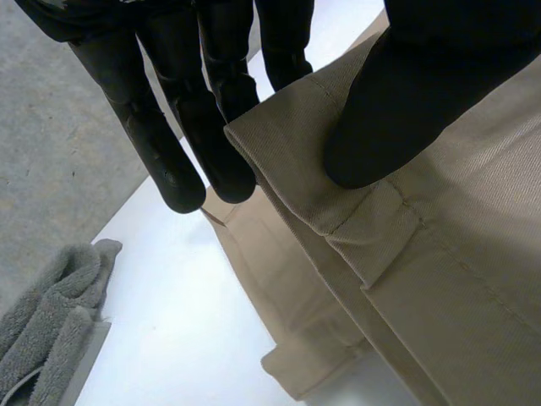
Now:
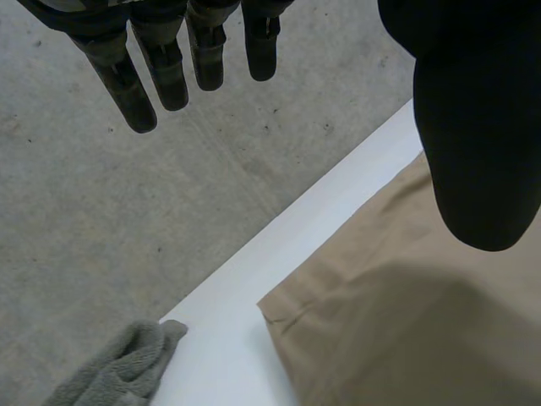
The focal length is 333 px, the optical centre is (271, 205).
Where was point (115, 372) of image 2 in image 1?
[59, 293]
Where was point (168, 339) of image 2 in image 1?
[105, 257]
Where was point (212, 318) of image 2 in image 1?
[144, 231]
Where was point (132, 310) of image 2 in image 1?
[60, 237]
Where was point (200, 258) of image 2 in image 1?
[120, 176]
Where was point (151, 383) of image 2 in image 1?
[97, 296]
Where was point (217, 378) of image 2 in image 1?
[158, 279]
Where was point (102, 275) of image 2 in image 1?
[15, 208]
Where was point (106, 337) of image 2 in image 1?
[38, 266]
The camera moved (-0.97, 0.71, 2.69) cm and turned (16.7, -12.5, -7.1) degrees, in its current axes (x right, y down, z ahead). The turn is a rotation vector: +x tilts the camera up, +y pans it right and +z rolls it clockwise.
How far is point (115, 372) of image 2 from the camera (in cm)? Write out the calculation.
Same point in image 1: (59, 293)
Lens distortion: small
With the camera's turn undone = (59, 293) rotated by (-16.7, 12.5, 7.1) degrees = (119, 367)
Shift in y = 367 - 372 = -5 px, too small to triangulate
Depth ≈ 33.0 cm
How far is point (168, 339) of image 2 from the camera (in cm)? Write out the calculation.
Same point in image 1: (105, 257)
Lens distortion: small
With the camera's turn undone = (105, 257) rotated by (-16.7, 12.5, 7.1) degrees = (168, 338)
Shift in y = 338 - 339 = -1 px, too small to triangulate
Depth ≈ 42.6 cm
